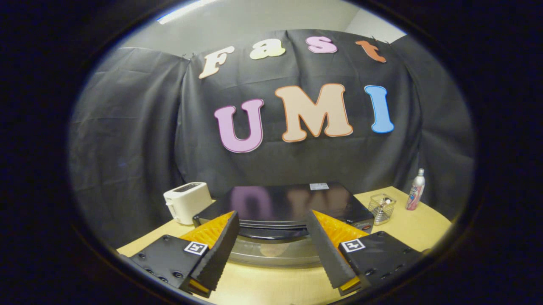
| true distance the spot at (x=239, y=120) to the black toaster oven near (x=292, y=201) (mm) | 574 |
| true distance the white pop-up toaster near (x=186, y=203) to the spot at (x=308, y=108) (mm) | 712 |
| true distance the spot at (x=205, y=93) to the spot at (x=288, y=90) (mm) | 527 |
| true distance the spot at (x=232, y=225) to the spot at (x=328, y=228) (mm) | 87 |
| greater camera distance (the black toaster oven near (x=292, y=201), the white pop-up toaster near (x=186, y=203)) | white pop-up toaster |
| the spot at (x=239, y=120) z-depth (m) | 0.690 |
